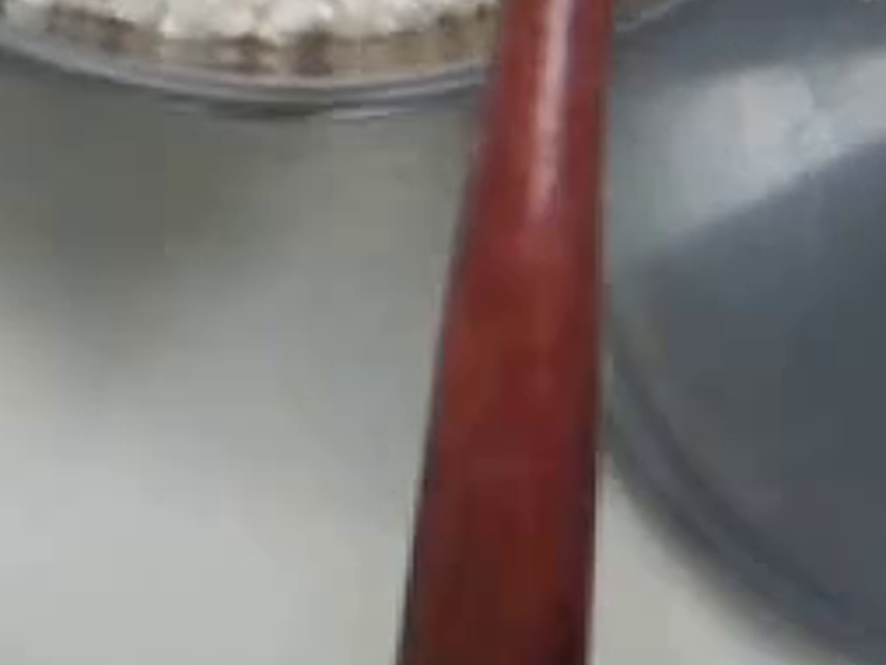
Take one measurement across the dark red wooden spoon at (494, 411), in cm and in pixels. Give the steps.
True span ~ 1.0 cm
Edges: (436, 407), (596, 420)
Span in pixels = sqrt((596 - 436)**2 + (420 - 407)**2) = 161 px
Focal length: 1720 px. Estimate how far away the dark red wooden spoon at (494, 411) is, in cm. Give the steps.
Distance from the camera = focal length * true span / span in pixels = 1720 * 1.0 / 161 = 10.7 cm
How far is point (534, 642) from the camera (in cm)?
10.7
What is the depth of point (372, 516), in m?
0.22
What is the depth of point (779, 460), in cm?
23.5
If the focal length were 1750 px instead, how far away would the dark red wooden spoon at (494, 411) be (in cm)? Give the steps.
Distance from the camera = focal length * true span / span in pixels = 1750 * 1.0 / 161 = 10.9 cm
